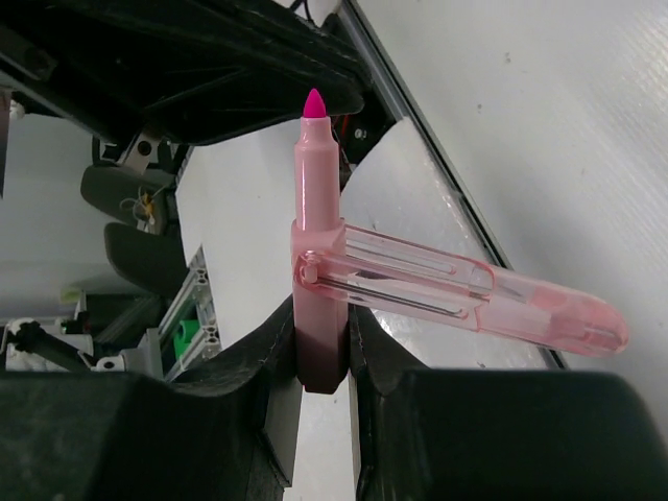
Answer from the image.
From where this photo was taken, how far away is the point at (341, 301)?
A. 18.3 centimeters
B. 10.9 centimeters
B
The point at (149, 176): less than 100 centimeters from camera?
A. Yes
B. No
B
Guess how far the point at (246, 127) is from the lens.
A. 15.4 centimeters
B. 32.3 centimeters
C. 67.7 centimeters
A
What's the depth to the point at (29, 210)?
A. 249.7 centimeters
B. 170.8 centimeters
A
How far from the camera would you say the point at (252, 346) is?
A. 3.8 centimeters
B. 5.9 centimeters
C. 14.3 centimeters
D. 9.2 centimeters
D
